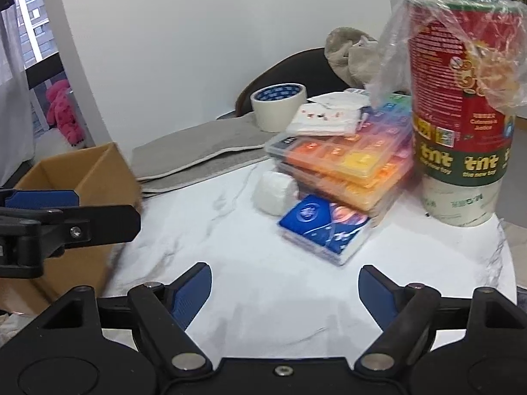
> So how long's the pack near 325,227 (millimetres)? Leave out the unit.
74
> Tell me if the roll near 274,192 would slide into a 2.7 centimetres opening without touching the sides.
No
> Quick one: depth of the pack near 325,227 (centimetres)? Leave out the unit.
28.1
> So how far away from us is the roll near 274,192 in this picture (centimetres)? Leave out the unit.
31.8
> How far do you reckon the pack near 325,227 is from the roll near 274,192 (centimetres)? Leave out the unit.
6.6
